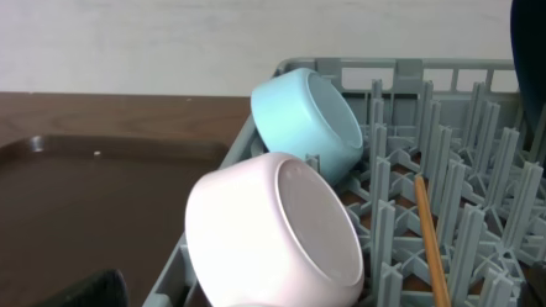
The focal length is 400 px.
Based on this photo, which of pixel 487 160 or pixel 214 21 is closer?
pixel 487 160

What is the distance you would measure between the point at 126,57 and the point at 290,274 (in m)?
0.556

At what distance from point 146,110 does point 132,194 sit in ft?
0.739

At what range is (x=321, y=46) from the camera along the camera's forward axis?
1.895 feet

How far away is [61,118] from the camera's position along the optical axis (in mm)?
619

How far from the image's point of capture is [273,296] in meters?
0.192

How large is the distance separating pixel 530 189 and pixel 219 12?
1.536 feet

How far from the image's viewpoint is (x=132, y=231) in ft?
1.247

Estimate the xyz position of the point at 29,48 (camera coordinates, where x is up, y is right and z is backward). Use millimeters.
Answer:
(168, -386, -682)

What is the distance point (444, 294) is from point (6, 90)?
764 mm

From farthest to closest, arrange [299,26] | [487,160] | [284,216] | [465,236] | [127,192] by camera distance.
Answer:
1. [299,26]
2. [127,192]
3. [487,160]
4. [465,236]
5. [284,216]

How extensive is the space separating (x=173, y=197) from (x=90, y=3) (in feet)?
1.230

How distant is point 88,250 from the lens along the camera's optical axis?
0.363 meters

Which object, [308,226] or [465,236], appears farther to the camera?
[465,236]

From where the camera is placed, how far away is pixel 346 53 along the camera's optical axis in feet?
1.887

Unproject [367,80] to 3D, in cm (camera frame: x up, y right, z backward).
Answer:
(9.2, 12.0, -49.6)

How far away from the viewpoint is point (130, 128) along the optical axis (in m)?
0.574

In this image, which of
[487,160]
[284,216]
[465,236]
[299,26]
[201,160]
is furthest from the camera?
[299,26]

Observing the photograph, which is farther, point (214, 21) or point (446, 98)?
point (214, 21)

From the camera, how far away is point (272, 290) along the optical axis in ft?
0.630

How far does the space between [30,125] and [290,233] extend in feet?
1.771

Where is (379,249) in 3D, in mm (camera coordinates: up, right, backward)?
(-64, 71, -258)

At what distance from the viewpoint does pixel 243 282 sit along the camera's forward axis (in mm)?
193
